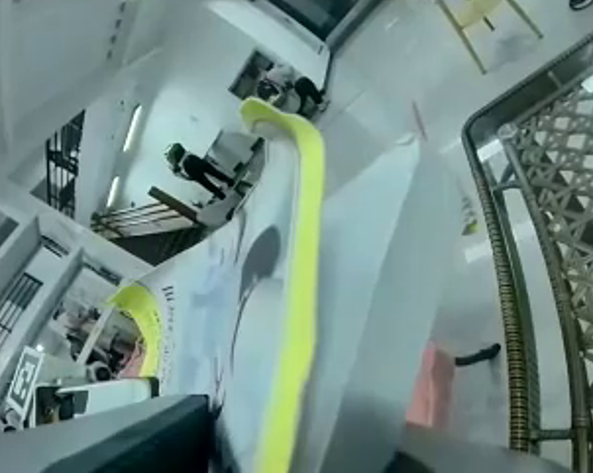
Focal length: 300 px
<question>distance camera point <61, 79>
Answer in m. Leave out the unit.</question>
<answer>2.49</answer>
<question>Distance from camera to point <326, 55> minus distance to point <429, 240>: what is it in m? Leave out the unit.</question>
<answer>5.50</answer>
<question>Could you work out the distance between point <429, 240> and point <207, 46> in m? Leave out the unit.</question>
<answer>5.23</answer>
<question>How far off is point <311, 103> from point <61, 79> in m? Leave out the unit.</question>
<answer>3.18</answer>
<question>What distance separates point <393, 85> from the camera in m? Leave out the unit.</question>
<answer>2.51</answer>
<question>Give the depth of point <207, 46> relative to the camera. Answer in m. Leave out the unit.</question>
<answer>4.11</answer>
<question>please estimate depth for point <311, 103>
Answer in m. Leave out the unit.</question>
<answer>4.00</answer>
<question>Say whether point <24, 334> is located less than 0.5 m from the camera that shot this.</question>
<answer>nope</answer>
